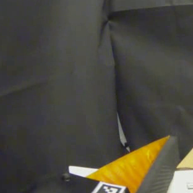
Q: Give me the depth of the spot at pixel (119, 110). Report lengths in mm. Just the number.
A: 961
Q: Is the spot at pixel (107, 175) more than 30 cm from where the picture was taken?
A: no
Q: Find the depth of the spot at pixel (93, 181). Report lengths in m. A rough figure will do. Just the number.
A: 0.10
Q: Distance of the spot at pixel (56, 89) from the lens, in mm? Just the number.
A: 748
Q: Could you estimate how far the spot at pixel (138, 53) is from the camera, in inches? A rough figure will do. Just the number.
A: 30
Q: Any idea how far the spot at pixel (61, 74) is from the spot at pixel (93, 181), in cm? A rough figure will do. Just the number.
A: 67
